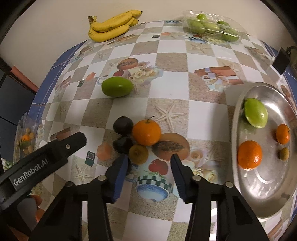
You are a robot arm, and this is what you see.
How wide must the gripper open to fit around the small brown fruit located at (138, 153)? about 2.5 cm
Of the checked tablecloth located at (172, 87) and the small brown fruit located at (138, 153), which has the smaller depth? the small brown fruit
